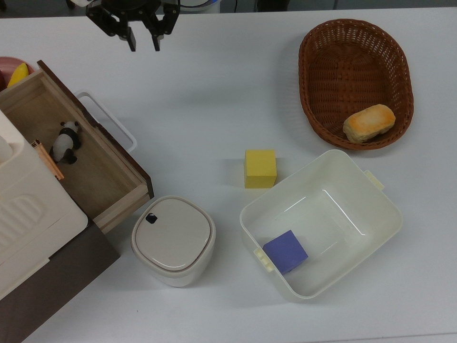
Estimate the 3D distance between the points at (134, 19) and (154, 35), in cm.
4.3
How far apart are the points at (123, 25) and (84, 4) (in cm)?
13.2
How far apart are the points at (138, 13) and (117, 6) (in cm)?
4.4
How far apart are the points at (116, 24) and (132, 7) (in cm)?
10.0
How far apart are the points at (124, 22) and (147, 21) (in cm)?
3.4
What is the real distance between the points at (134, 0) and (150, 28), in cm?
8.1
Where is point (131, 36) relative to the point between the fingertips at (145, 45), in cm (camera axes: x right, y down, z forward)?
-1.8, -0.7, -2.3
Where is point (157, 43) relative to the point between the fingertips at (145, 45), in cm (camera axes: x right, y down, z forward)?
2.3, 0.3, -2.3
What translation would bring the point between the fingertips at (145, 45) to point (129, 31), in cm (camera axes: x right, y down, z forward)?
-1.9, -1.3, -3.2
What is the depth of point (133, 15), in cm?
61.3
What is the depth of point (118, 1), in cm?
54.9
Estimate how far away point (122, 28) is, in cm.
63.3
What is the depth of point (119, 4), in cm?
55.5
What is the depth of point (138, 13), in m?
0.597
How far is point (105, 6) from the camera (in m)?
0.596
